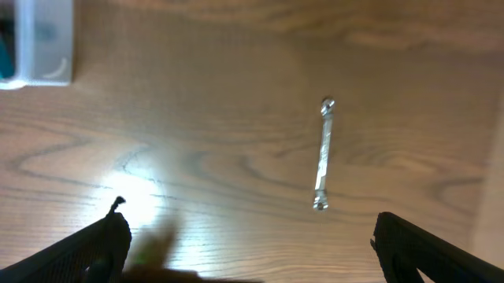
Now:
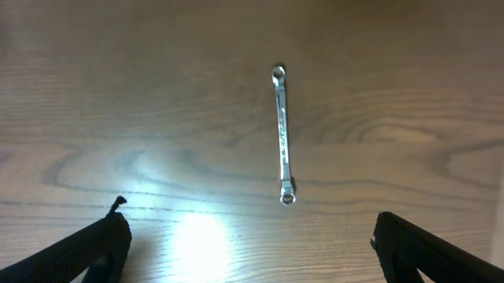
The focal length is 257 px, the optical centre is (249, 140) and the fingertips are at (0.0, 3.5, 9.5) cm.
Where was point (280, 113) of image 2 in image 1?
[325, 136]
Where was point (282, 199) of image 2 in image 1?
[316, 206]
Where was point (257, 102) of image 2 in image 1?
[306, 125]
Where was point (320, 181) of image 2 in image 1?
[346, 194]
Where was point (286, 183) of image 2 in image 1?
[320, 193]
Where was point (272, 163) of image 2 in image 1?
[310, 175]
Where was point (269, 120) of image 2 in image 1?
[314, 140]
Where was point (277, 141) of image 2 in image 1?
[318, 157]
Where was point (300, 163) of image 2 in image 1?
[332, 177]
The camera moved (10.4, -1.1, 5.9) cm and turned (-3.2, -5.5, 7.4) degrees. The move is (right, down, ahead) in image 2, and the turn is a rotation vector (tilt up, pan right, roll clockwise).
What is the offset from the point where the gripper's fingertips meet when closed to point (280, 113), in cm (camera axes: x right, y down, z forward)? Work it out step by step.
In image 1: (325, 136)
Lens distortion: small
Corrected for the turn = (325, 136) rotated by (3.2, 5.5, -7.4) degrees = (351, 109)
Shift in x = 351 − 280 = 71 px
Pixels from centre = 351 − 249 = 102 px
Depth = (focal length × move right − pixels from centre × move ahead) / shift = (257 × 10.4 − 102 × 5.9) / 71 = (2672.8 − 601.8) / 71 = 2071 / 71 = 29.2 cm
Right of the camera = (x − centre x) × depth / focal length = (280 − 249) × 29.2 / 257 = 3.5 cm
Down from the camera = (y − centre y) × depth / focal length = (113 − 140) × 29.2 / 257 = -3.1 cm
From the fingertips = (right, down, depth) − fingertips = (3.5, -3.1, 29.2) − (0.0, 3.5, 9.5) = (3.5, -6.6, 19.7) cm
Between the fingers? no
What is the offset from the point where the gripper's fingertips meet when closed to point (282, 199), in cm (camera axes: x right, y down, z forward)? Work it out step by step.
In image 1: (316, 206)
Lens distortion: small
Corrected for the turn = (316, 206) rotated by (3.2, 5.5, -7.4) degrees = (349, 182)
Shift in x = 349 − 282 = 67 px
Pixels from centre = 349 − 249 = 100 px
Depth = (focal length × move right − pixels from centre × move ahead) / shift = (257 × 10.4 − 100 × 5.9) / 67 = (2672.8 − 590) / 67 = 2082.8 / 67 = 31.1 cm
Right of the camera = (x − centre x) × depth / focal length = (282 − 249) × 31.1 / 257 = 4.0 cm
Down from the camera = (y − centre y) × depth / focal length = (199 − 140) × 31.1 / 257 = 7.1 cm
From the fingertips = (right, down, depth) − fingertips = (4.0, 7.1, 31.1) − (0.0, 3.5, 9.5) = (4.0, 3.6, 21.6) cm
Between the fingers? no
